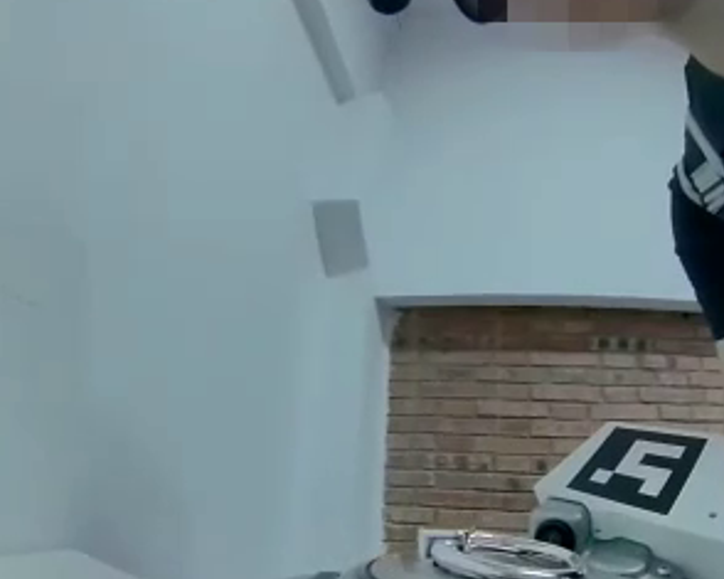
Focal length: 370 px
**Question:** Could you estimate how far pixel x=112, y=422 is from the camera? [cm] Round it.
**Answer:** Approximately 49 centimetres.

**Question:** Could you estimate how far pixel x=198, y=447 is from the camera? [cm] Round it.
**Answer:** Approximately 64 centimetres.

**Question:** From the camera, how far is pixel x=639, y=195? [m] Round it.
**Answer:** Approximately 1.12 metres.

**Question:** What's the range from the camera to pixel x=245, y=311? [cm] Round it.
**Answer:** Approximately 83 centimetres.

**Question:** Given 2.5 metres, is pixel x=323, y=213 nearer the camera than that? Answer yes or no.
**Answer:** Yes.

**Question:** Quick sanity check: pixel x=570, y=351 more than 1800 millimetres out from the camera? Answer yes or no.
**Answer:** No.

